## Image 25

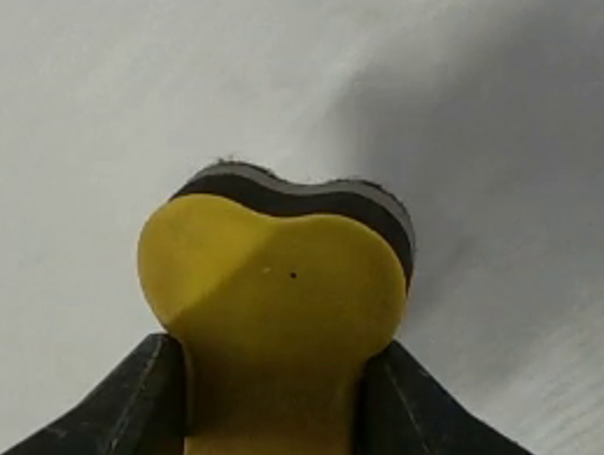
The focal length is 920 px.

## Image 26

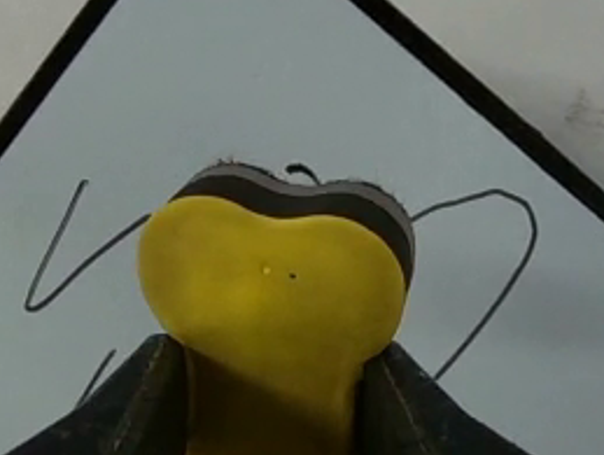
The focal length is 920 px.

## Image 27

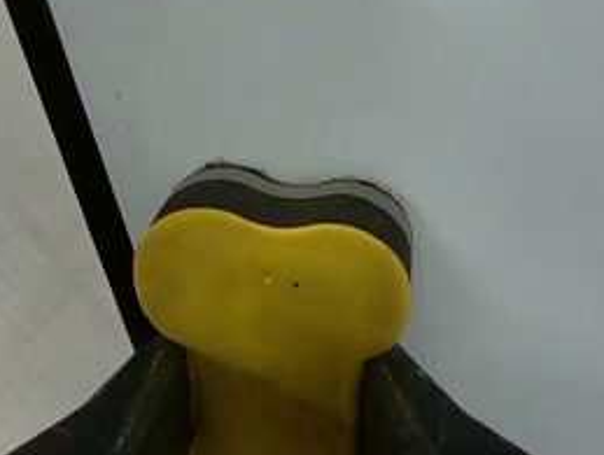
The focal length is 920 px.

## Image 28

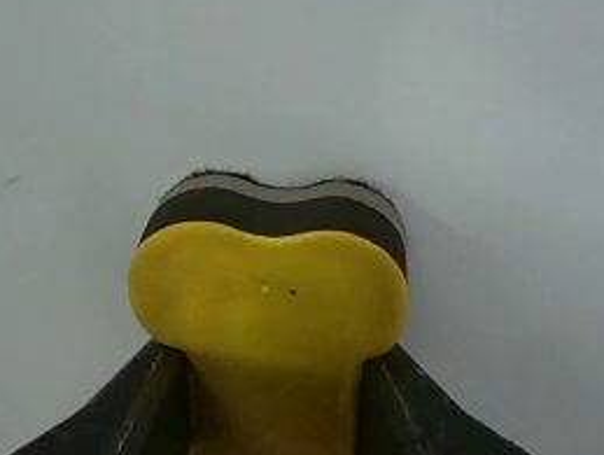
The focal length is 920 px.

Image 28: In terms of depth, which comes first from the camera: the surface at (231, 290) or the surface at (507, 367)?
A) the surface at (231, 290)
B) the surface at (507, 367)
A) the surface at (231, 290)
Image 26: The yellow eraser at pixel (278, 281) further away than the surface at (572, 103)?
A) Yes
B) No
B) No
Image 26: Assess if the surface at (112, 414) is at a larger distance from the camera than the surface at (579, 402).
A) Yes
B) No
B) No
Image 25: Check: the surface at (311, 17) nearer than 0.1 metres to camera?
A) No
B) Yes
A) No
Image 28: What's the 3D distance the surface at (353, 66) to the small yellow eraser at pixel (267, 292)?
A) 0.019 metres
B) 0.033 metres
B) 0.033 metres
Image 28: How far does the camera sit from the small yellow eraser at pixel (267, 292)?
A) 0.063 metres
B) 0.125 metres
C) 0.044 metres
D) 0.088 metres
B) 0.125 metres
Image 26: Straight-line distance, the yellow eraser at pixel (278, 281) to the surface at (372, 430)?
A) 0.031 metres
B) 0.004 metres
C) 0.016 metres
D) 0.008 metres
A) 0.031 metres
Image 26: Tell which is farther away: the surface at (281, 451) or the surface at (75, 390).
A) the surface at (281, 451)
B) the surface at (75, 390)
B) the surface at (75, 390)
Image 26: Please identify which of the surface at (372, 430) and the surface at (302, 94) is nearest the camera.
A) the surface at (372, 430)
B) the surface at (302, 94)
A) the surface at (372, 430)
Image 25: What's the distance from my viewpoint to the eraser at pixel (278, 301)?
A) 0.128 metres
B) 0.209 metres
A) 0.128 metres
